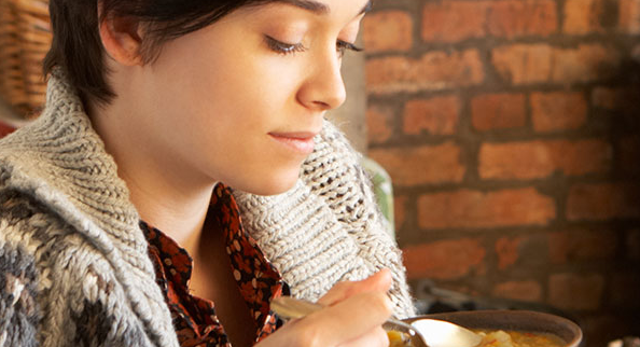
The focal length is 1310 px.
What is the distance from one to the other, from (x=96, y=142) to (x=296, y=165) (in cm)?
14

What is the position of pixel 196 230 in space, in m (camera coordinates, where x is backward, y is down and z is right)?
(-1.06, 0.05, -0.10)

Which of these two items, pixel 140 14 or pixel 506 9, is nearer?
pixel 140 14

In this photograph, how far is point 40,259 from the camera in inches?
33.4

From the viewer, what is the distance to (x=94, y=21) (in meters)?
0.94

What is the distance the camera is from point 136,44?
0.93 m

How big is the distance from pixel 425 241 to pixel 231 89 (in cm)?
204

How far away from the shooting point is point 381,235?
3.96 ft

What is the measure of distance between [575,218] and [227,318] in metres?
1.97

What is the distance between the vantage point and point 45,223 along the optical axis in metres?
0.86

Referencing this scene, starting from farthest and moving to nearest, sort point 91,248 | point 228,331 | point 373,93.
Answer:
point 373,93, point 228,331, point 91,248

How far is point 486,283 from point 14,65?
1.13 m

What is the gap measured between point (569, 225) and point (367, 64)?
60 cm

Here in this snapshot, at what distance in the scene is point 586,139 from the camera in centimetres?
291

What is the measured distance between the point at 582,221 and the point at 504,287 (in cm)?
23

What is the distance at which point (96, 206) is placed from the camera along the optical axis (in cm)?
90

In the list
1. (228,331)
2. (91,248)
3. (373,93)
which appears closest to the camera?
(91,248)

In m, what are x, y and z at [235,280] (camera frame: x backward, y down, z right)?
(-1.09, 0.09, -0.07)

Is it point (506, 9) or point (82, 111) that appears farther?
point (506, 9)

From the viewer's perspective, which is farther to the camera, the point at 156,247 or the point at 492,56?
the point at 492,56

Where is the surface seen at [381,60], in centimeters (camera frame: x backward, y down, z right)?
(-282, -24, 13)

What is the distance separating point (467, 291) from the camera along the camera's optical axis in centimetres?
285

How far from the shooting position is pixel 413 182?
113 inches
